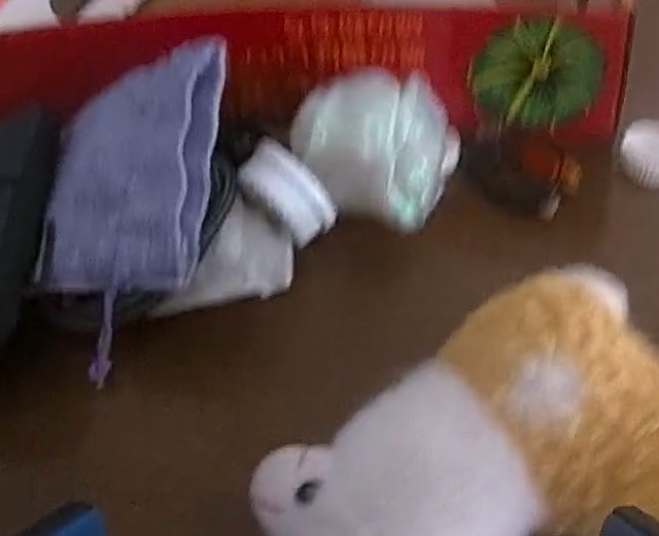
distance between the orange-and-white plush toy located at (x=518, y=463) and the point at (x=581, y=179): 182 mm.
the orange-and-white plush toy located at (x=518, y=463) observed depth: 171 mm.
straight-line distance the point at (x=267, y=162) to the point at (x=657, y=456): 177 mm.
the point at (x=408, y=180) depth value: 292 mm.
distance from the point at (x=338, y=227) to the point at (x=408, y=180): 37 mm.
